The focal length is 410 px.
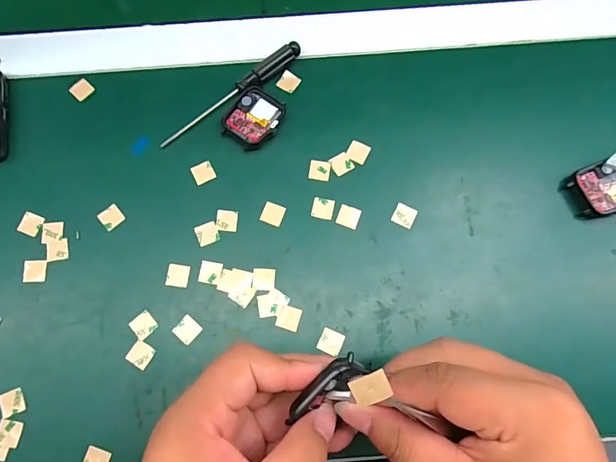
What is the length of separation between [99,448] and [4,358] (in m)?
0.089

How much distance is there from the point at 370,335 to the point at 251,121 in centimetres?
18.0

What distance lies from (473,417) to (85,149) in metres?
0.309

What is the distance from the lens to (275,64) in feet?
1.051

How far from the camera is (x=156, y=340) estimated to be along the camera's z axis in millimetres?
274

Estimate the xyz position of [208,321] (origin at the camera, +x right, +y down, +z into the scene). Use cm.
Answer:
(-6.9, 6.3, 27.9)

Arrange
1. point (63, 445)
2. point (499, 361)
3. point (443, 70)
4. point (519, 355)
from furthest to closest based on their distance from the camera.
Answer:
point (443, 70)
point (519, 355)
point (63, 445)
point (499, 361)

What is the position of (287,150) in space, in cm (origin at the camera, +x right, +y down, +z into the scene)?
(-1.6, -6.3, 31.5)

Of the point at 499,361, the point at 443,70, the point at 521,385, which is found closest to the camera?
the point at 521,385

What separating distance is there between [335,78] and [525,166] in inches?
6.34

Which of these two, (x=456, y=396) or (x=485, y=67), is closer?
(x=456, y=396)

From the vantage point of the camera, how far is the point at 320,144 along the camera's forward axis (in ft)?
1.043

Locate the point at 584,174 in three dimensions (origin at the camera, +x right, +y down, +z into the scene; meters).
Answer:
(0.202, -0.041, 0.315)

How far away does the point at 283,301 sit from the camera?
0.285 m

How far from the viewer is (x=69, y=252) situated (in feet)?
0.933

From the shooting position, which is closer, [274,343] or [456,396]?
[456,396]

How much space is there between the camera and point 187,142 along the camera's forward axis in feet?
1.022

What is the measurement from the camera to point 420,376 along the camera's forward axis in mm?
187

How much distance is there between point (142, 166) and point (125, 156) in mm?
17

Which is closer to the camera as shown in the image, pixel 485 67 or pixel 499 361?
pixel 499 361

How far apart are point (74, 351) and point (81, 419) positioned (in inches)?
1.75

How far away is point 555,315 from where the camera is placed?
11.68 inches

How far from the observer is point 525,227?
0.312 meters
